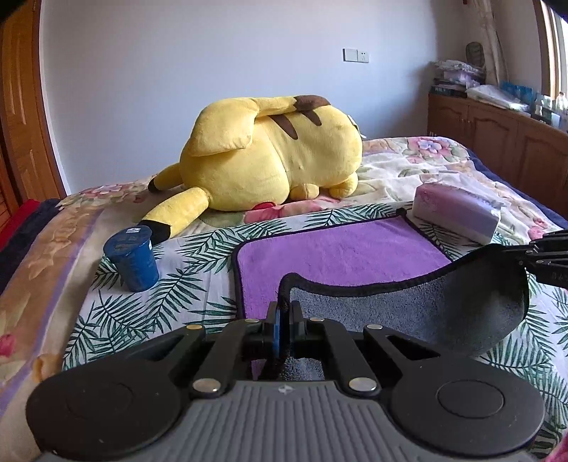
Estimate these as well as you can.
- What's the depth to the spot at x=239, y=266 (cm)? Number only.
= 34.3
- Figure out whether the spot at x=386, y=427 or the spot at x=289, y=40 is nearer the camera.
= spot at x=386, y=427
- what depth is the spot at x=297, y=232 at
I need it in cm. Number only.
= 40.2
- Measure how far the spot at x=239, y=266 and the spot at x=386, y=427 are from each other. I need it in cm. Number only.
= 31.1
- Tell me if the spot at x=269, y=155 is nearer to the camera than 30 centimeters.
= Nope.
- What's the depth to the spot at x=186, y=34 (cm)? Number only.
= 102.3
- Please report the distance between the lens and the spot at x=147, y=147. I need it in cm. Number only.
= 133.4
